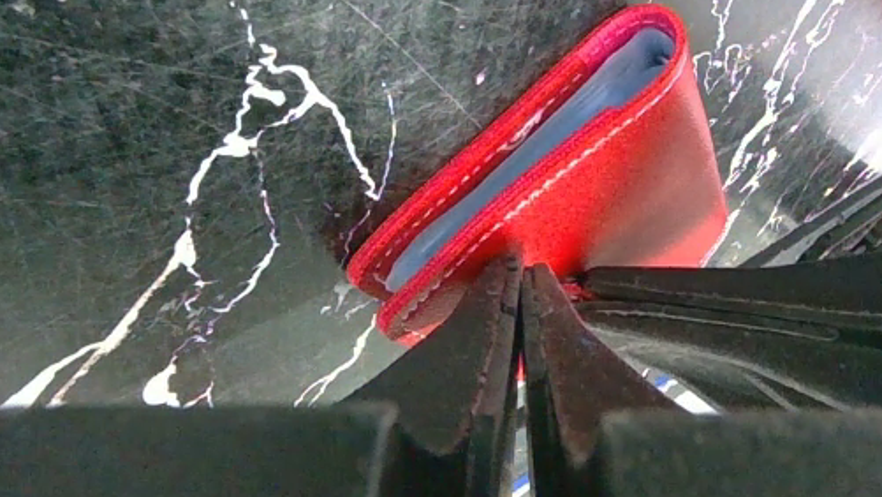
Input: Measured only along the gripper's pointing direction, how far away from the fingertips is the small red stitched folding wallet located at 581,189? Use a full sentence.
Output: Along the tool axis, the small red stitched folding wallet located at 581,189 sits beyond the tool tip by 0.8 centimeters.
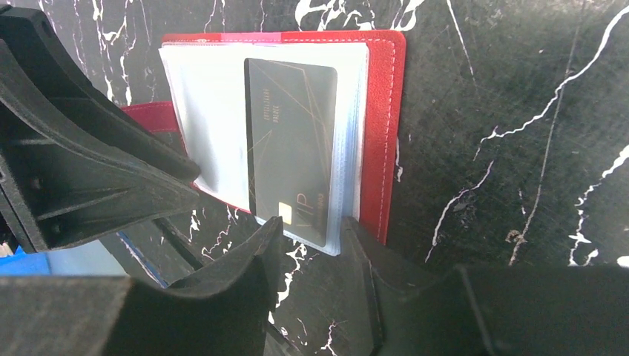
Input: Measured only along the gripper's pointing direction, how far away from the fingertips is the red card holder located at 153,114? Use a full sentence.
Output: Along the tool axis, the red card holder located at 153,114 sits beyond the tool tip by 9.6 centimeters.
